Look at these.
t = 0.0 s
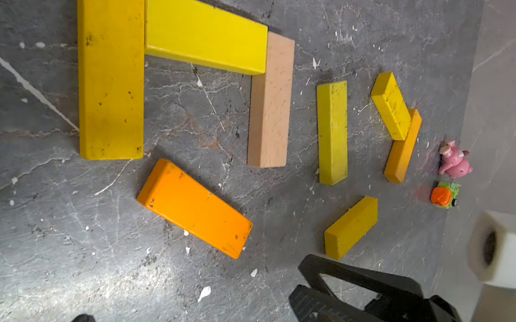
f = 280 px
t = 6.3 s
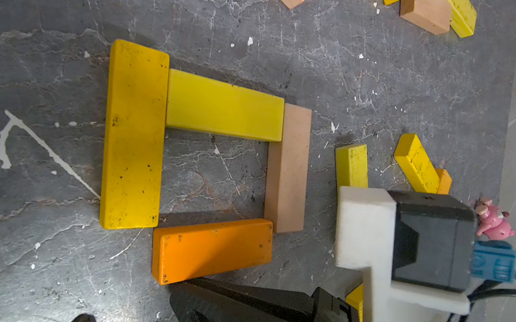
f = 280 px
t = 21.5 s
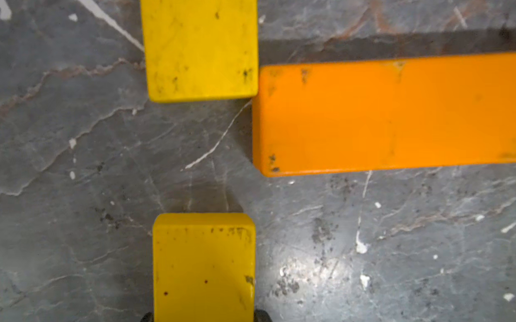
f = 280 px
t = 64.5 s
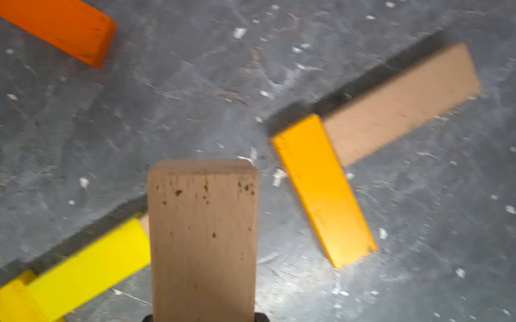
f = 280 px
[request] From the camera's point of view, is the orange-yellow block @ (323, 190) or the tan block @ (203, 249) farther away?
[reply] orange-yellow block
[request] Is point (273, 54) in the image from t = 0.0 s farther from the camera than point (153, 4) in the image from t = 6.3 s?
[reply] Yes
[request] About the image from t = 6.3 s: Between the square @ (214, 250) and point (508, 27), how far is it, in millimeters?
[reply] 667
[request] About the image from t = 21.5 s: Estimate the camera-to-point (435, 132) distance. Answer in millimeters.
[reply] 87
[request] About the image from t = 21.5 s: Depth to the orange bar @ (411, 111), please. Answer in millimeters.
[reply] 85
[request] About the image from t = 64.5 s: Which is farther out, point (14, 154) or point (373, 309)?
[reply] point (373, 309)
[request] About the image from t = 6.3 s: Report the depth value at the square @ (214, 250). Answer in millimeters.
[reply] 167
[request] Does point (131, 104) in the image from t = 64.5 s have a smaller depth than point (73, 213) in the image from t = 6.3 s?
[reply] No
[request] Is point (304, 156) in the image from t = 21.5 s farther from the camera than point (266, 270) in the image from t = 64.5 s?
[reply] No
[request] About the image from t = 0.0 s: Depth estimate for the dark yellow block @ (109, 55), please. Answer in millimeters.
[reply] 122
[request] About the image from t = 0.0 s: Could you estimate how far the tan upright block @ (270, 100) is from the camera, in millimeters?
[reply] 205
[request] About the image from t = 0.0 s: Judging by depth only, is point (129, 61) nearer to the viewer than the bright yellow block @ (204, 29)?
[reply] Yes
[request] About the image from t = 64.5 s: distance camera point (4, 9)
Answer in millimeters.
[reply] 138
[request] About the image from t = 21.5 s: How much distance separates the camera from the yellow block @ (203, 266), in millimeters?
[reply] 71
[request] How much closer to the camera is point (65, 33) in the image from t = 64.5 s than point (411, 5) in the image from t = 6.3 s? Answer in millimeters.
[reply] 182
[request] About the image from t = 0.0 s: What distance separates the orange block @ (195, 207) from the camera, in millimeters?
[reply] 168
